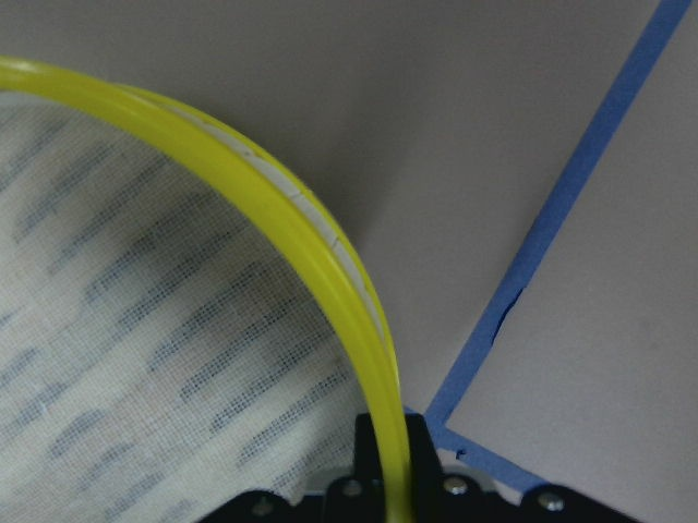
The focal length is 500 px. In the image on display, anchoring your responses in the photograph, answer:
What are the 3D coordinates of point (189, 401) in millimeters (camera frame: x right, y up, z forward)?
(-57, -49, 172)

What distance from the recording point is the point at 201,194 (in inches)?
6.36

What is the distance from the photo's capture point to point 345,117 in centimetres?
18.4

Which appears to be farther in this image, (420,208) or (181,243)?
(420,208)

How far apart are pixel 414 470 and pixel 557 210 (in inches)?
4.45

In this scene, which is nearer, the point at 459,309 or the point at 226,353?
the point at 226,353

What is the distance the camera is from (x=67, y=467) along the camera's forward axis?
0.575 feet

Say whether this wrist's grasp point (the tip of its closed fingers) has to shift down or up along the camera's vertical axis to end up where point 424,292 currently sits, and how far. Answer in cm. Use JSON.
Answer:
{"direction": "up", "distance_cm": 4.7}

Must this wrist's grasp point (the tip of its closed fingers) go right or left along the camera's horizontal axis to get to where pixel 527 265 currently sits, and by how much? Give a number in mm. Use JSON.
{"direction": "right", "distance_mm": 55}

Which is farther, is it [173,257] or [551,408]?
[551,408]

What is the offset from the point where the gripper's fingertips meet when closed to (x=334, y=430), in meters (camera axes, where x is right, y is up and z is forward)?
(-0.018, 0.003, 0.007)

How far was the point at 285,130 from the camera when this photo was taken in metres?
0.18

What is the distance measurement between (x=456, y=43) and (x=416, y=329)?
0.11m

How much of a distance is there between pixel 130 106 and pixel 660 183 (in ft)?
0.59

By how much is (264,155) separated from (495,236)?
0.304ft

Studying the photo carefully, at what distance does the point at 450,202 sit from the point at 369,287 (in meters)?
0.06

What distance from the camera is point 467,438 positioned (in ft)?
0.66

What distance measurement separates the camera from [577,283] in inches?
7.60

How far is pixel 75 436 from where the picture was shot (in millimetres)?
174

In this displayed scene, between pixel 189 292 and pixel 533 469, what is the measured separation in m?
0.15

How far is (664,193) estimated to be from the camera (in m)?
0.19

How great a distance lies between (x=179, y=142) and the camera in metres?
0.11

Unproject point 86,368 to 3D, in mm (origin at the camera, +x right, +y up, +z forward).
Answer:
(-92, -38, 172)

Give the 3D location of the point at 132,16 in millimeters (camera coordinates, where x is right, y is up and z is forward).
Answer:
(-79, 86, 179)

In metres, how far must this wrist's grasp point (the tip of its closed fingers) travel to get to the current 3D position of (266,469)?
0.04
